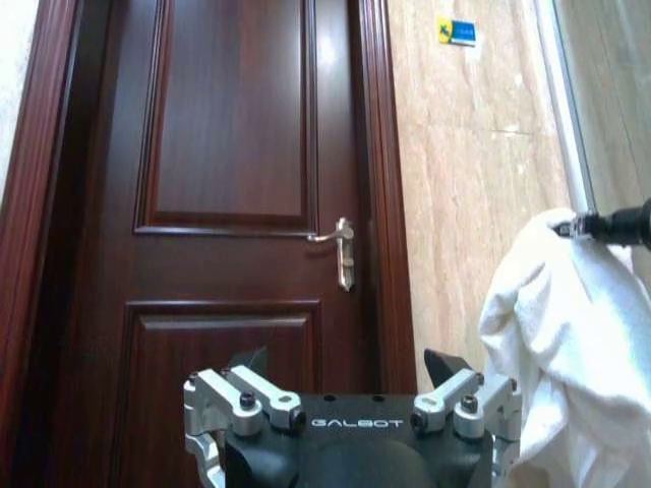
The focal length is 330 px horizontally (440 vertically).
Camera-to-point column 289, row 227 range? In camera coordinates, point column 289, row 227 has a depth of 86.1 cm.
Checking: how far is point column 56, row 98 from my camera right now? The estimated depth of point column 56, row 98 from the camera is 70.9 cm.
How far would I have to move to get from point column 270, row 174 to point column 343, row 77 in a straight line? A straight line from point column 270, row 174 to point column 343, row 77 would be 32.6 cm long.
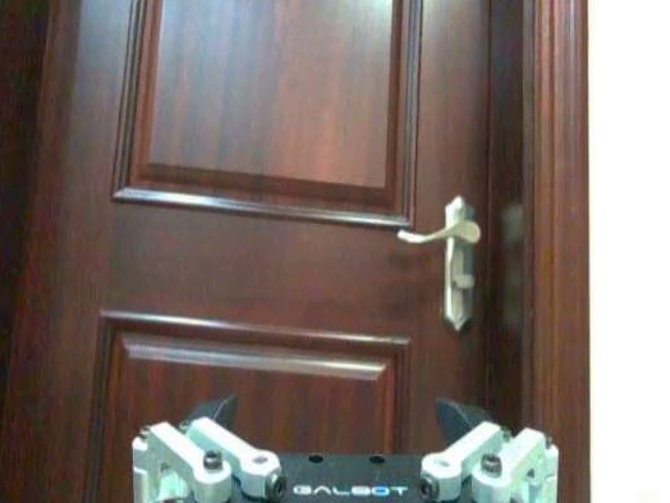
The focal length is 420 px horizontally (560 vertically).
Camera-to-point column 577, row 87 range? In camera coordinates, point column 577, row 87 has a depth of 56.6 cm.
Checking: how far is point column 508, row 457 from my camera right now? The estimated depth of point column 508, row 457 from the camera is 14.4 cm.
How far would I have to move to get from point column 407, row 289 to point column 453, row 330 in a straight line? A straight line from point column 407, row 289 to point column 453, row 330 would be 8.2 cm long.
